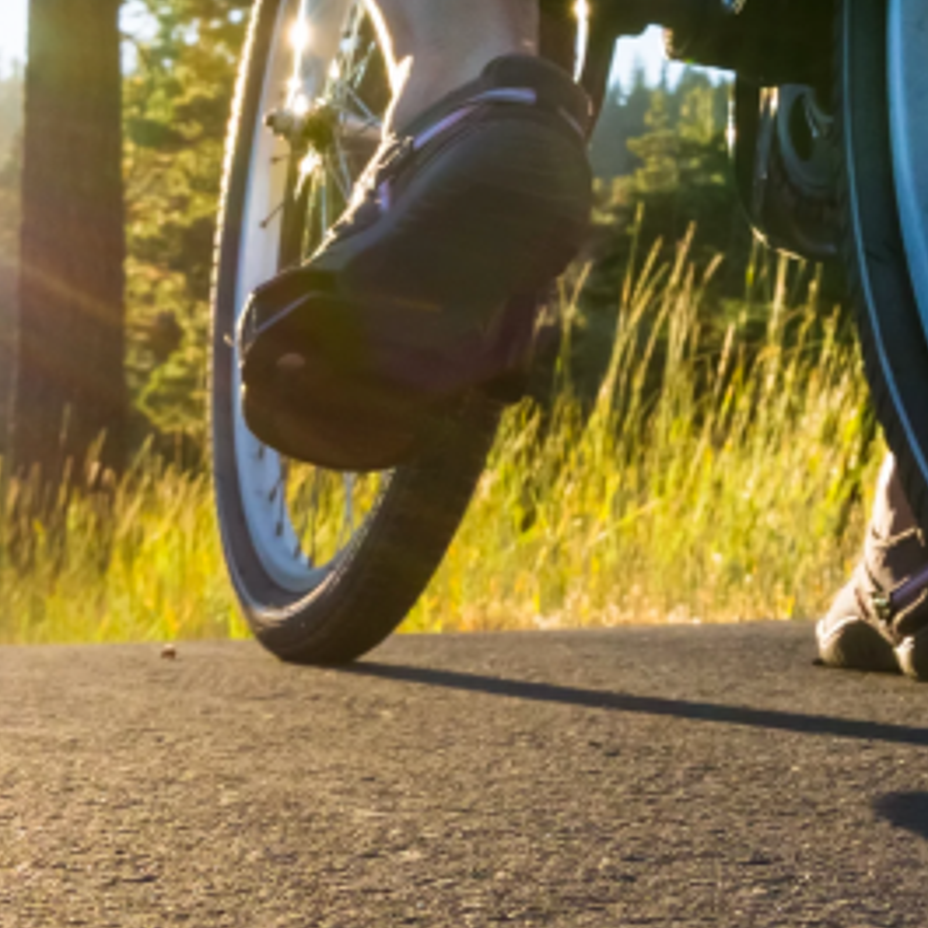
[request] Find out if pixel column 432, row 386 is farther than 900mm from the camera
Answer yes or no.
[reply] Yes.
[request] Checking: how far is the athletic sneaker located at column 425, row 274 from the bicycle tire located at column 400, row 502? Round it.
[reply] About 44cm apart.
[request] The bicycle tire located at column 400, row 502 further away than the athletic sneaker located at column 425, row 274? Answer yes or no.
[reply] Yes.
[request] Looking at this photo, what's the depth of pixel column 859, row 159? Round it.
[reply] It's about 188cm away.
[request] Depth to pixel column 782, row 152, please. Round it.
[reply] Its depth is about 203cm.
